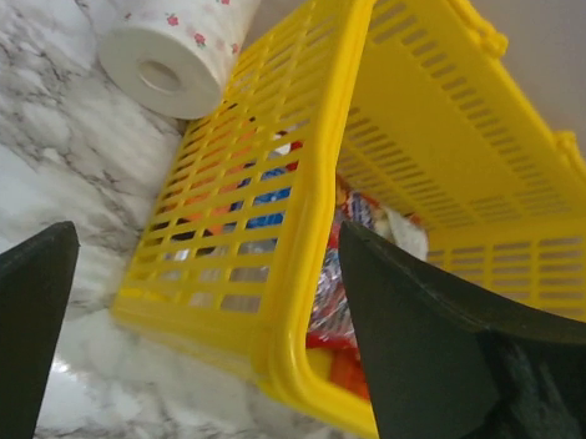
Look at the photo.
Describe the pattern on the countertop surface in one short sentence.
It has a marble-like pattern of grey veins on white.

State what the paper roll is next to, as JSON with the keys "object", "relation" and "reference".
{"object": "paper roll", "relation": "next to", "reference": "yellow basket"}

Lateral offset direction of the yellow basket located at <409, 102> relative to the TCP: left or right?
I'm going with right.

Tell me whether the jaws would still fall short of the yellow basket located at <409, 102> once pushed 12 centimetres along their axis.
yes

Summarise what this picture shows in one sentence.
A yellow plastic basket holding colourful packages stands on a marbled surface beside a white paper roll, with dark gripper fingers in the foreground.

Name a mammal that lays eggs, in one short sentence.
The echidna is a mammal that lays eggs.

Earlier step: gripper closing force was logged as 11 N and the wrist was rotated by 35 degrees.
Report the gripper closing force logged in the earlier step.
11 N

